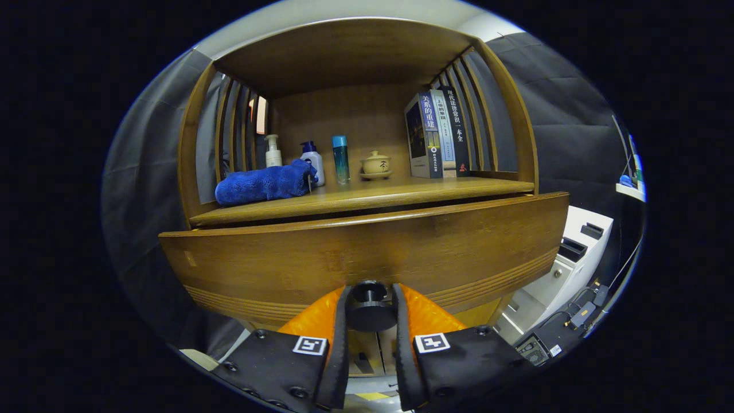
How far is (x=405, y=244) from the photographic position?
14.5cm

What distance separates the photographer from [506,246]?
159 millimetres

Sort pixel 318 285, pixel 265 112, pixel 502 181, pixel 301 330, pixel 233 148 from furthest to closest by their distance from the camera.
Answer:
1. pixel 265 112
2. pixel 233 148
3. pixel 502 181
4. pixel 318 285
5. pixel 301 330

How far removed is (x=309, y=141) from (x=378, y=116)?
23.5 centimetres

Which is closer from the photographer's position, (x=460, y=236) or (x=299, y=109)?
(x=460, y=236)

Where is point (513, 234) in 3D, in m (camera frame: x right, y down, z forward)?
(0.149, 0.025, 0.157)

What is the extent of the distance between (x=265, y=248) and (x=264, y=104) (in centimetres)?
60.9

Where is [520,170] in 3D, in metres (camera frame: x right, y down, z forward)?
(0.249, -0.085, 0.235)

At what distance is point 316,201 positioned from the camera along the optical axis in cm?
21.4

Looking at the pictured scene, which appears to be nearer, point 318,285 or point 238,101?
point 318,285

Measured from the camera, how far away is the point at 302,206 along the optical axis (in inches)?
8.00

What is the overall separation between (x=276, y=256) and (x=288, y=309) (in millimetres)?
69

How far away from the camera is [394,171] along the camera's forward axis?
567 mm

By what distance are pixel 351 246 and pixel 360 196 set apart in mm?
89

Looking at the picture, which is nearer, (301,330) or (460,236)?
(301,330)

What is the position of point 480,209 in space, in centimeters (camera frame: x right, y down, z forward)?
(9.4, -0.4, 14.5)

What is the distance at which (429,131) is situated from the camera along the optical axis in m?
0.377

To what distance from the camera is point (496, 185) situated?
215 mm

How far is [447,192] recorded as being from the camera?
0.207 m

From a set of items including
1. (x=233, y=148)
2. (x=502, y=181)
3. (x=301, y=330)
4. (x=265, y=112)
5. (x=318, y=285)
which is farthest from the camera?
(x=265, y=112)

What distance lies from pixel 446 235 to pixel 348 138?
50.0cm

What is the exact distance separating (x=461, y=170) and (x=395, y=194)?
0.282 metres

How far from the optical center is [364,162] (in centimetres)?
48.3
